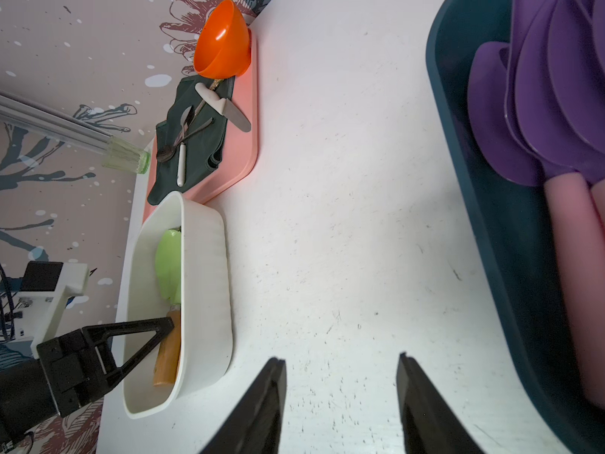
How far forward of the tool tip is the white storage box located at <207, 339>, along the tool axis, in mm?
roughly 133 mm

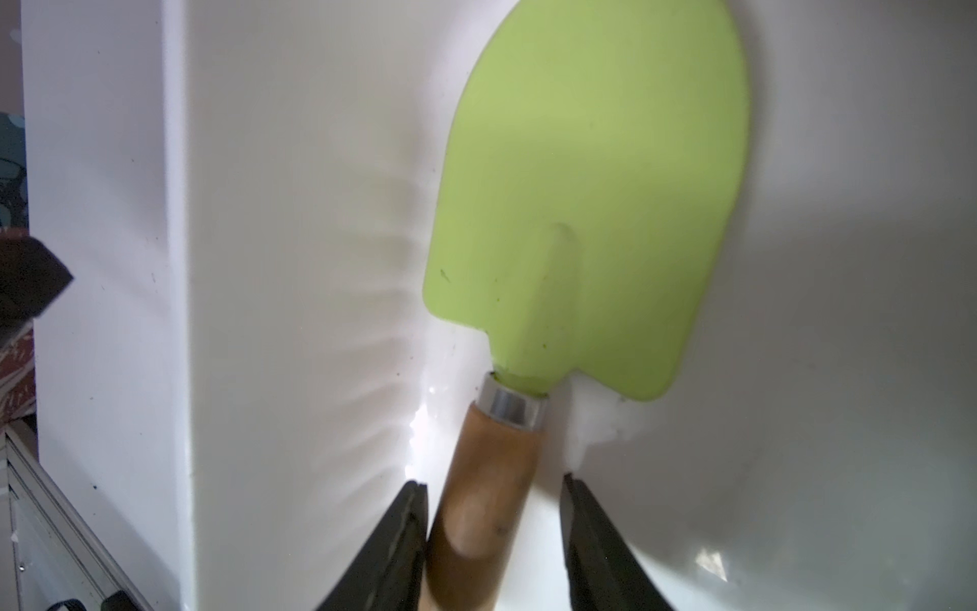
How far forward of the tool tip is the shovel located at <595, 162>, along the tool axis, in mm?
roughly 22 mm

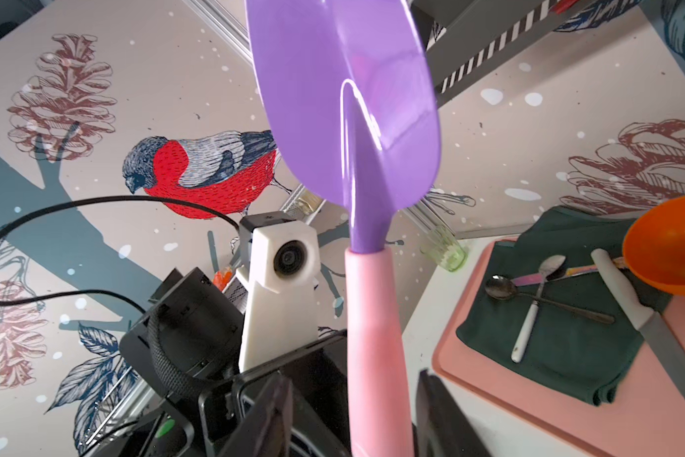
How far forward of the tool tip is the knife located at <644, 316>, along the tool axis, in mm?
roughly 216 mm

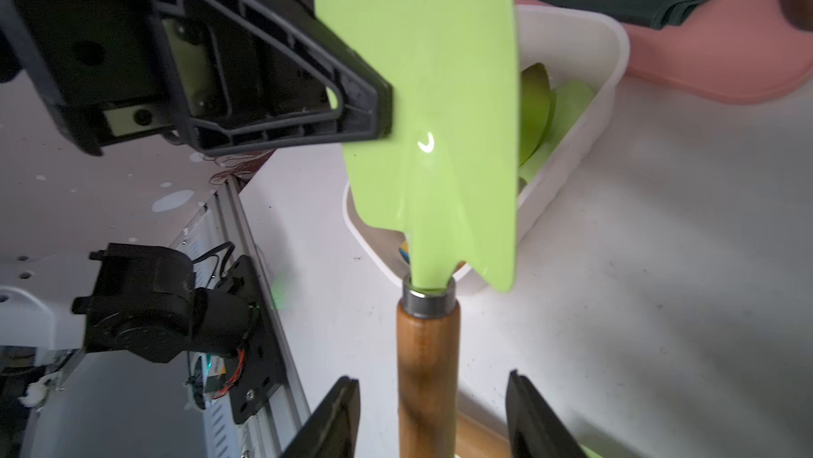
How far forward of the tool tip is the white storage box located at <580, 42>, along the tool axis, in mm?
roughly 218 mm

